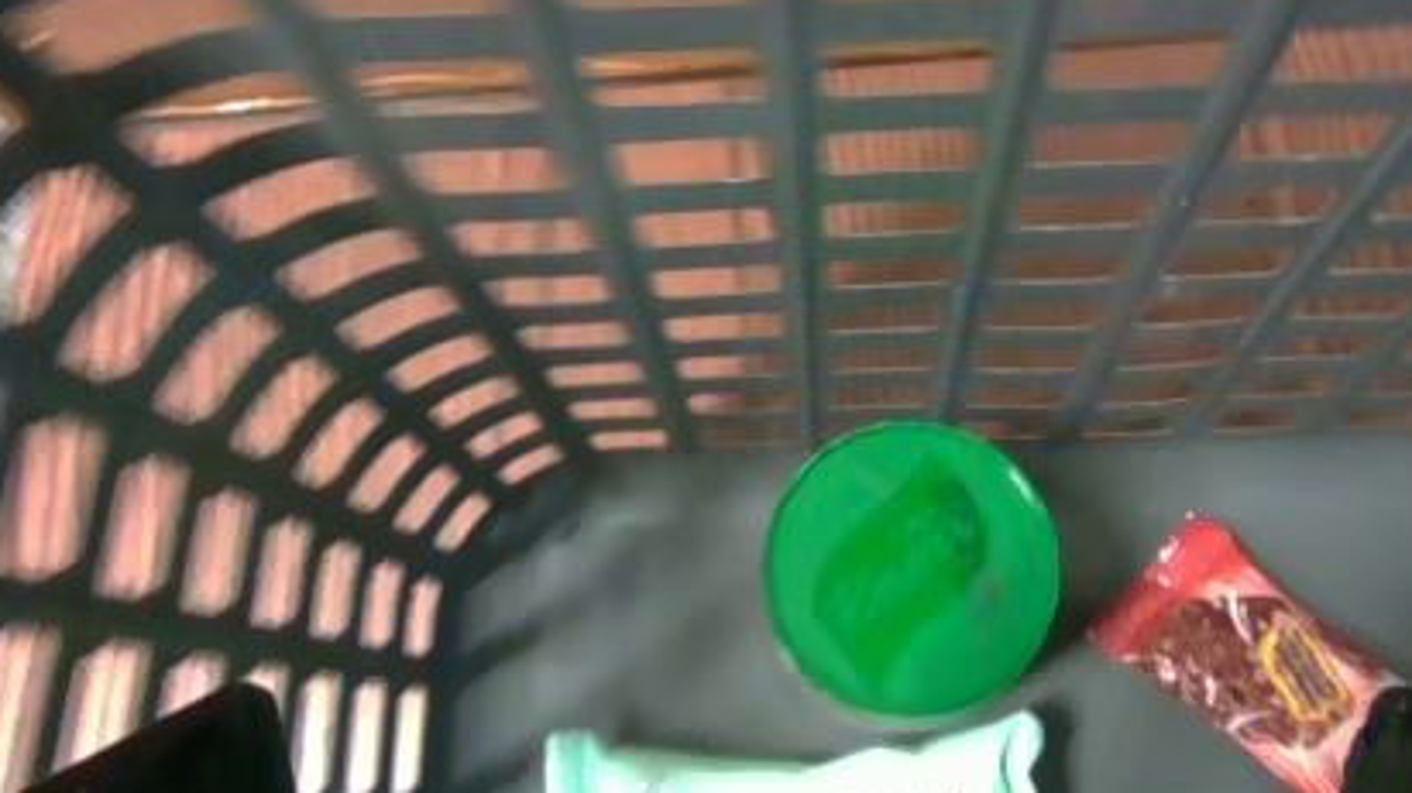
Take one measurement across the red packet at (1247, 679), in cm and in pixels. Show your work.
True span ≈ 3.9 cm
Endpoints: (1213, 726), (1300, 611)
Span in the image = √((1300 − 1213)² + (726 − 611)²) = 144 px
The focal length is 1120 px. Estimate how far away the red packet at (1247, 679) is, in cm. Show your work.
Distance = focal length × true span ÷ span in the image = 1120 × 3.9 ÷ 144 = 30.3 cm
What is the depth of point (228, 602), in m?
0.222
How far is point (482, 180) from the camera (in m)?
0.196
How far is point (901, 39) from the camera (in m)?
0.166
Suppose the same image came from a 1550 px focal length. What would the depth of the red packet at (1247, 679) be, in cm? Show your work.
Distance = focal length × true span ÷ span in the image = 1550 × 3.9 ÷ 144 = 42.0 cm
